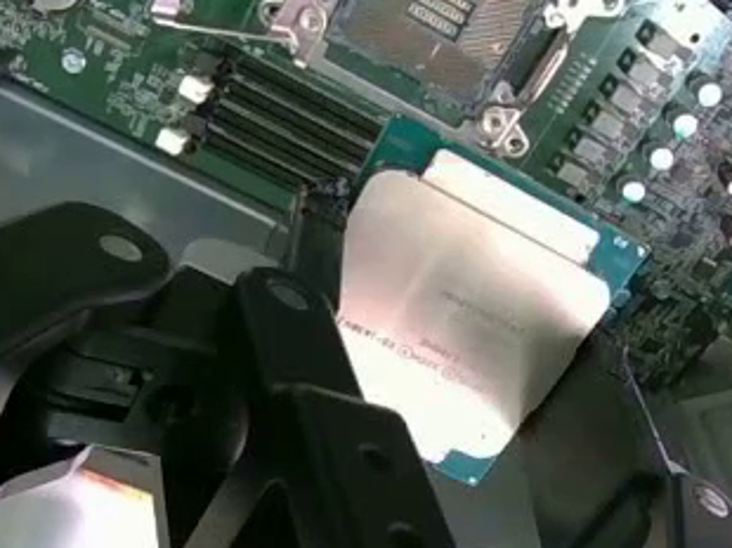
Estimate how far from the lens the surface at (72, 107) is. around 33.3 centimetres
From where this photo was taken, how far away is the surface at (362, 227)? around 14.6 centimetres
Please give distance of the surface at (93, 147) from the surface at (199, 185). around 3.8 centimetres
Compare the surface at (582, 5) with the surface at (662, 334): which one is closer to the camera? the surface at (582, 5)
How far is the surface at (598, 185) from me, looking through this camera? around 34.0 centimetres
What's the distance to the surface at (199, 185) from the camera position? around 33.9 centimetres
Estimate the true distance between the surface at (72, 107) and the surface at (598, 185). around 18.8 centimetres
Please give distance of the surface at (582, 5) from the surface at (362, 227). around 19.3 centimetres
